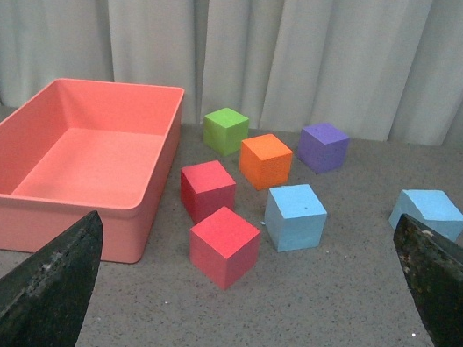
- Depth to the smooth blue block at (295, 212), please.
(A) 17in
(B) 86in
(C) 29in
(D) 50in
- (A)
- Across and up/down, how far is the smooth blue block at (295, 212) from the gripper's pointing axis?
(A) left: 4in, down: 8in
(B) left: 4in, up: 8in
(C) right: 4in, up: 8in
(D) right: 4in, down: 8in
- (D)
